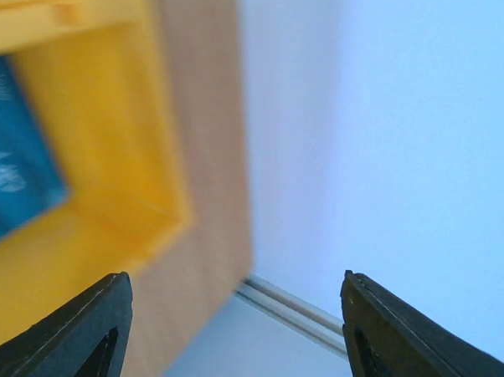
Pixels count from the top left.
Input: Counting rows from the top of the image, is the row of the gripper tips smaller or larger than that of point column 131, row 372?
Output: Smaller.
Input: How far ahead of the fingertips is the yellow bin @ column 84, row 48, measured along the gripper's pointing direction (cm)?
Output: Approximately 8.4 centimetres.
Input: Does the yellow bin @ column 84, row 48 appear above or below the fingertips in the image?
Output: Above.
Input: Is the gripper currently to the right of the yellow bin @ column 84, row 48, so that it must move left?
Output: Yep.
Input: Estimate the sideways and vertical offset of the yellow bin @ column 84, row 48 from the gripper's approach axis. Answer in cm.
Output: Left by 6.8 centimetres, then up by 5.9 centimetres.
